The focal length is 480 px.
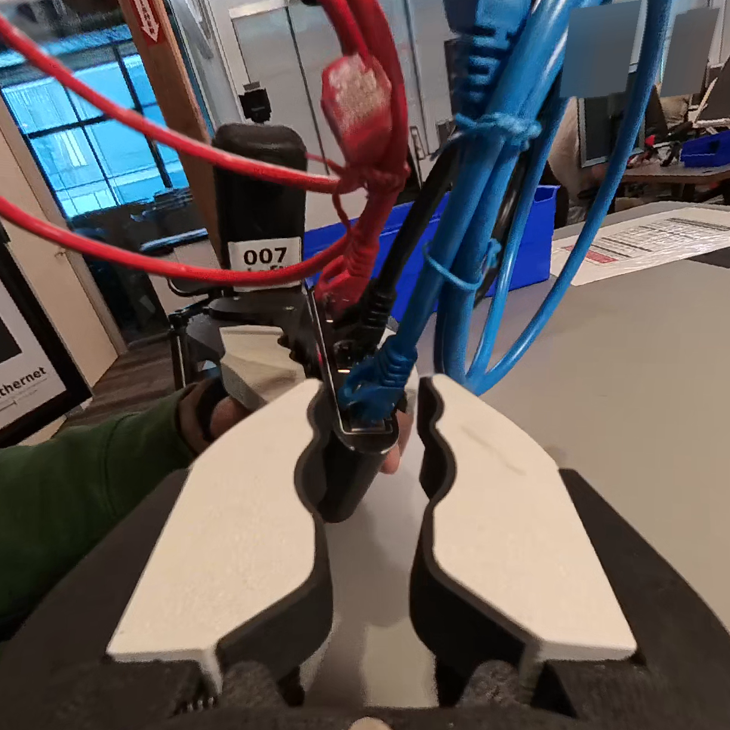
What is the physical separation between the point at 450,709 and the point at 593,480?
0.24 m

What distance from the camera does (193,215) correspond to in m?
4.61

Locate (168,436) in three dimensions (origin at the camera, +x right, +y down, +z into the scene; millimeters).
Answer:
(-119, 46, 292)

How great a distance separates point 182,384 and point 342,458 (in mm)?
475

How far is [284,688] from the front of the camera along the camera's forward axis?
0.19 m

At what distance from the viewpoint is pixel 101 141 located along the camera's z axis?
5177mm

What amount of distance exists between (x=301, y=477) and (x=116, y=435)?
0.857 ft

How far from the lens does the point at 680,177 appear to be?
2090 mm

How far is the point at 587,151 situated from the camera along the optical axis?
2013mm

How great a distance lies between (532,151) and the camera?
0.13 metres

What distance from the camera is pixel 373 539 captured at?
0.26 meters

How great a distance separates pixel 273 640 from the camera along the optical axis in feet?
0.21

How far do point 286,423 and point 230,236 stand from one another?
0.18 metres

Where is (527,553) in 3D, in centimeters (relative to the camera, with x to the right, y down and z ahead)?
(2.6, 3.0, 7.2)

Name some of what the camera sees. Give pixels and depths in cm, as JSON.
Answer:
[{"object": "switch", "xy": [353, 463], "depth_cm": 14.9}]
